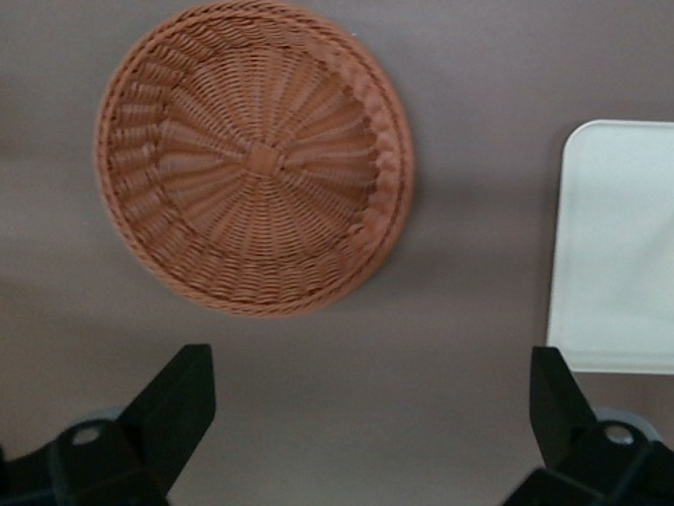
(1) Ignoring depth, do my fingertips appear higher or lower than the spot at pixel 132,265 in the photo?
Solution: lower
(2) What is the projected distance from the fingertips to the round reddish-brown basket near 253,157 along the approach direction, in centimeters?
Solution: 37.4 cm
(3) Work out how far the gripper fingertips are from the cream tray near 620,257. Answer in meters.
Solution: 0.450 m
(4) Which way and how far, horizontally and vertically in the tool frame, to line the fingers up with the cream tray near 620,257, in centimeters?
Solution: right by 22.4 cm; down by 9.2 cm
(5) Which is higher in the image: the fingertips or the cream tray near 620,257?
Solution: the cream tray near 620,257
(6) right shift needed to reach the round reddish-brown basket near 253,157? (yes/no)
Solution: no
